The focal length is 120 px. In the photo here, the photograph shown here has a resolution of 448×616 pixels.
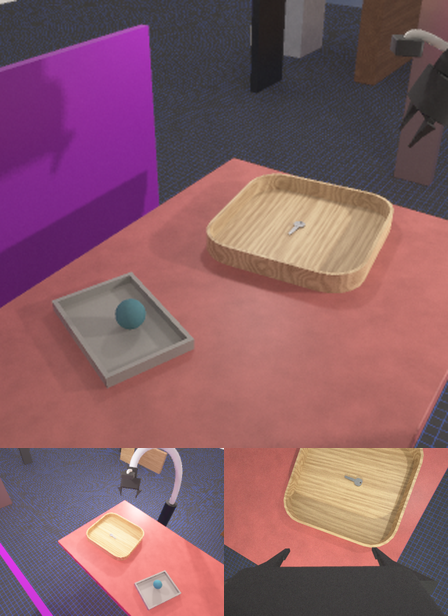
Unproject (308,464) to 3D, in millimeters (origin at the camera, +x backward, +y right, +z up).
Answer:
(-336, -76, 188)

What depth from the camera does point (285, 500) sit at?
0.308 metres

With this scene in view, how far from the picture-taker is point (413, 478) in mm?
272

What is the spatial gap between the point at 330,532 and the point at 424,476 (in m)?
0.271

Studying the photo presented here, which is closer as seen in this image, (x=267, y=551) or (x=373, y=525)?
(x=373, y=525)

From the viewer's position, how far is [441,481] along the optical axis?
854 mm

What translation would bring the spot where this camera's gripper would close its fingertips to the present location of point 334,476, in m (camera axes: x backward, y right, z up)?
(-0.201, 0.002, 0.166)

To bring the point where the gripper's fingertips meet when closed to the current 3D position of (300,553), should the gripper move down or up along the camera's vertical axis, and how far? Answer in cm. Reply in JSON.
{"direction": "down", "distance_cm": 4.2}

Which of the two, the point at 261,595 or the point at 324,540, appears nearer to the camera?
the point at 261,595

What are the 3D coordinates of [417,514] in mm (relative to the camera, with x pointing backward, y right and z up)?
(-299, 203, 43)

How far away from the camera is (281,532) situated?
13.60 inches

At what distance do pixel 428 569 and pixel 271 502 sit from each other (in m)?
1.036

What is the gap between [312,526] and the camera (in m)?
0.298

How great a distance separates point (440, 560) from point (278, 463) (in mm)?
1097

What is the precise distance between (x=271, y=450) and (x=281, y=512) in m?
0.184

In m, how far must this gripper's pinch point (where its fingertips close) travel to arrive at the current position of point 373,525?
0.214

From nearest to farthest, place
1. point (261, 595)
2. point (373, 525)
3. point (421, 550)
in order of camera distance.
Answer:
1. point (261, 595)
2. point (373, 525)
3. point (421, 550)

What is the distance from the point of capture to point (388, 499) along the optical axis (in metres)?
0.306

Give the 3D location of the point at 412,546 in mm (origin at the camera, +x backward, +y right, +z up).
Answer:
(-869, 548, -102)

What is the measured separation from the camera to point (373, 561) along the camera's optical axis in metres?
0.311

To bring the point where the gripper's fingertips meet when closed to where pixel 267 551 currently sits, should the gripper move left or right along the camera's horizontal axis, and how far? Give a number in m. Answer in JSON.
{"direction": "left", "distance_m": 0.193}

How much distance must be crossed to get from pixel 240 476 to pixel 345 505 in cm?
33.1

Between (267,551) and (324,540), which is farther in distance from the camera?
(267,551)

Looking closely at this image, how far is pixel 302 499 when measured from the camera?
0.336 m

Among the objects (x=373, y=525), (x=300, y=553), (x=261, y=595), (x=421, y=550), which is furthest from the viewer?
(x=421, y=550)

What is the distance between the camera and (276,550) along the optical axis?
1.135ft

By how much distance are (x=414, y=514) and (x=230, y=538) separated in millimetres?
521
